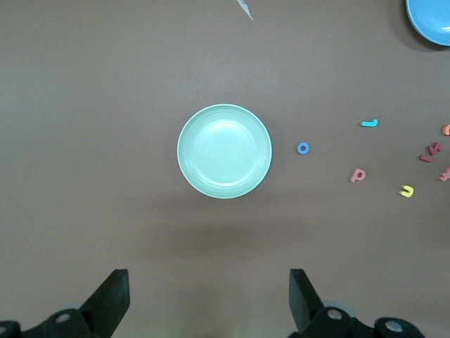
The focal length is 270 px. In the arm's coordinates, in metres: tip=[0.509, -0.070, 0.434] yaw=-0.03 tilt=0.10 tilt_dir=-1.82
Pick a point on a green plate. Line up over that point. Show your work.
Green plate: at (223, 141)
Where the gripper would land: (226, 163)
Gap right in the image ≈ -0.004 m
Gap up in the image ≈ 0.049 m
Image right, in the arm's axes = (cos(yaw), sin(yaw)) = (cos(-0.03), sin(-0.03)) = (1.000, -0.030)
Image up, in the arm's axes = (-sin(yaw), cos(yaw)) = (0.030, 1.000)
Move = gap right × image right + gap up × image up = -0.004 × (1.000, -0.030) + 0.049 × (0.030, 1.000) = (-0.003, 0.049) m
Target = tip + move = (0.509, -0.070) + (-0.003, 0.049) = (0.506, -0.021) m
Distance to move = √((-0.003)² + 0.049²) = 0.049 m
Lined up before the move (within 0.02 m)? 0.049 ≥ 0.02, so no
